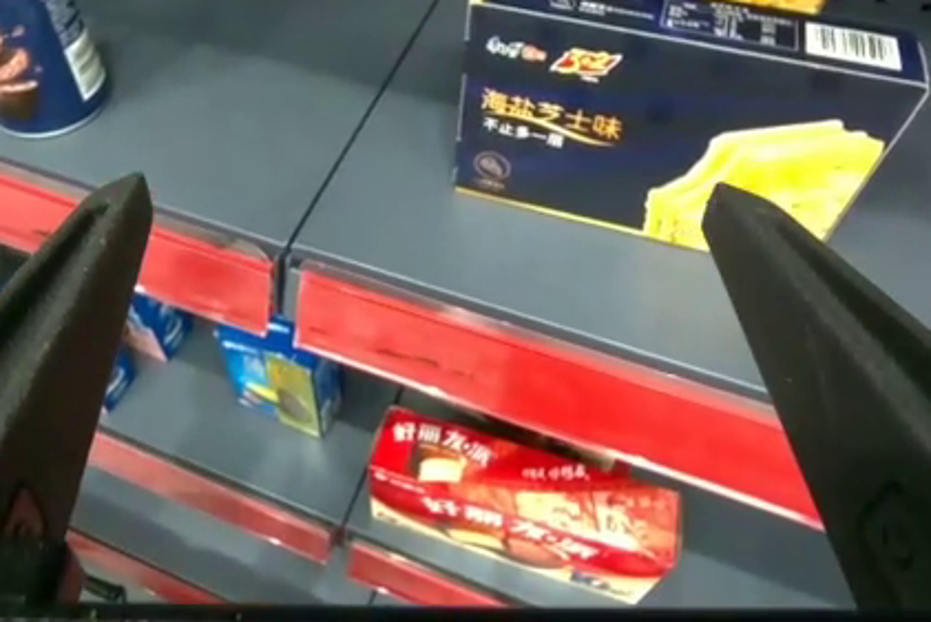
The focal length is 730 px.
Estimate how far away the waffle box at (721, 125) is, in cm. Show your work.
Real size ≈ 17.1 cm
Opposite edges: (465, 81), (883, 154)
Size in the image = √((883 − 465)² + (154 − 81)²) = 424 px
Distance from the camera = focal length × real size / size in the image = 730 × 17.1 / 424 = 29.4 cm
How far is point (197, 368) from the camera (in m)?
0.764
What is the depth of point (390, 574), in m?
0.671
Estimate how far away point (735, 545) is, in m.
0.639
